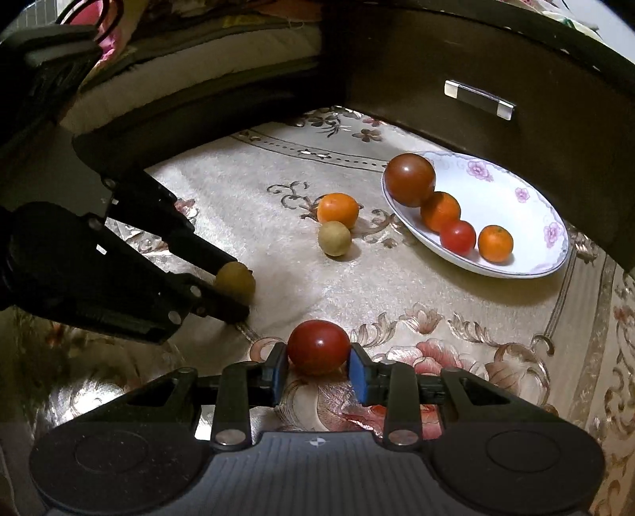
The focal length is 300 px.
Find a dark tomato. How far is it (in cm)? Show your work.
Location: (318, 346)
Edge pixels: (287, 347), (350, 347)
Size in the image = 350 - 287 = 63 px
Real size: about 2.9 cm
Depth = focal length * real size / size in the image = 300 * 2.9 / 63 = 13.8 cm
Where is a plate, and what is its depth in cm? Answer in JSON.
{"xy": [490, 194], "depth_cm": 26.5}
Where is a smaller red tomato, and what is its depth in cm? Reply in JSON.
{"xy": [457, 235], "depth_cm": 19.3}
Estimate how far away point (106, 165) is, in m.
0.13
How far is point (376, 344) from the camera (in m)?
0.17
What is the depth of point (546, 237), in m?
0.21
